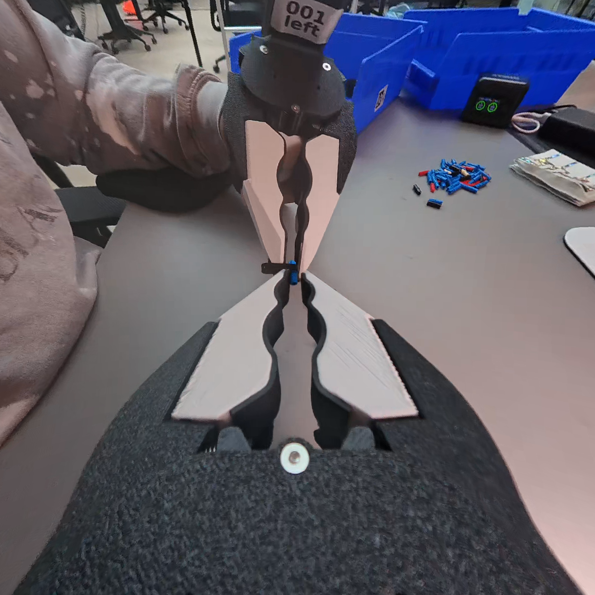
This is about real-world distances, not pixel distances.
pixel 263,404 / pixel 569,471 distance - 20.9 centimeters
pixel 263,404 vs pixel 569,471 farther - Pixel 569,471
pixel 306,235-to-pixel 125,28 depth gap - 310.3 centimeters
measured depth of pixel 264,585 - 3.7 centimeters
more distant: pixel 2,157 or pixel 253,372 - Pixel 2,157
